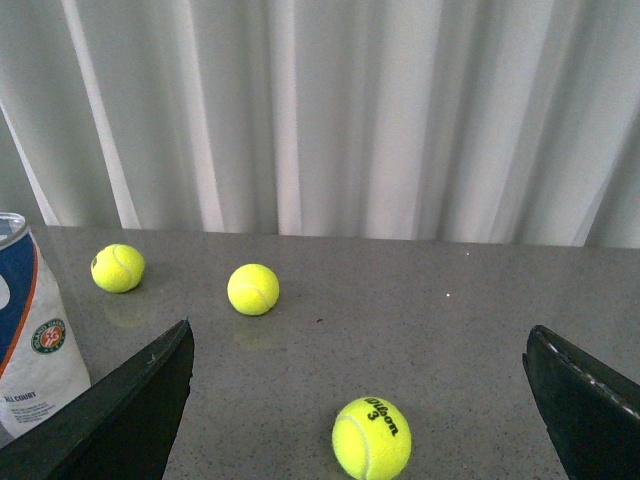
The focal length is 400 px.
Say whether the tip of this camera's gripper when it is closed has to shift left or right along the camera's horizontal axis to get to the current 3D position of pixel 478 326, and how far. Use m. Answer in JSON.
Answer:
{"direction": "right", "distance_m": 0.199}

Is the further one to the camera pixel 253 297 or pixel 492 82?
pixel 492 82

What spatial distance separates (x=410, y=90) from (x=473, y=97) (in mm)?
108

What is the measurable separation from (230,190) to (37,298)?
428mm

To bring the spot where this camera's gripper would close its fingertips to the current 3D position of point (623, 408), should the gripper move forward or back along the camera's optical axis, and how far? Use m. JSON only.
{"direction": "back", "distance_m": 0.030}

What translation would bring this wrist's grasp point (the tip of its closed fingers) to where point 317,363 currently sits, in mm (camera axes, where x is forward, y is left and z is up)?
(362, 11, -115)

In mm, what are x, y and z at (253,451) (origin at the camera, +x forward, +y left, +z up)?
(368, 62, -192)

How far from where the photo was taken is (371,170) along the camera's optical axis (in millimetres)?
685

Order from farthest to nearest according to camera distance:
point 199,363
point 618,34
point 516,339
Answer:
point 618,34 → point 516,339 → point 199,363

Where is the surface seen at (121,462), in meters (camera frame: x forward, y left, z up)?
(0.071, 0.036, -0.039)

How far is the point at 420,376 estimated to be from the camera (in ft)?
1.47

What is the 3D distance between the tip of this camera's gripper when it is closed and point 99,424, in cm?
5.7

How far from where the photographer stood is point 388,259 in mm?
662

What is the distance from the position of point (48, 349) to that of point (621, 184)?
0.83 meters

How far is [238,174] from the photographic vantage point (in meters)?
0.69

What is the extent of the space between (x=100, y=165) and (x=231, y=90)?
285 millimetres

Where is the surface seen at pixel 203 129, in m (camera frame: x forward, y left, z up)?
(0.633, 0.186, 0.184)

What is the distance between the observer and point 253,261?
25.62 inches

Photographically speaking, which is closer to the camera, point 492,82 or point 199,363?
point 199,363

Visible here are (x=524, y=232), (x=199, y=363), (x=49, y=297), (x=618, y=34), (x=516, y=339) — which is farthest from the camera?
(x=524, y=232)

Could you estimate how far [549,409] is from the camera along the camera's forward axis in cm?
8.9

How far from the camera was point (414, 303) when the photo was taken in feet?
1.84

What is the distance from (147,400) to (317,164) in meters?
0.61

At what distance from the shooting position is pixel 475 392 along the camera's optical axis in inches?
16.88

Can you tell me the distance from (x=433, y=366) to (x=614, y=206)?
0.50m

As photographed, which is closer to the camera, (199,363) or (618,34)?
(199,363)

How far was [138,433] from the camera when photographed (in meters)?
0.07
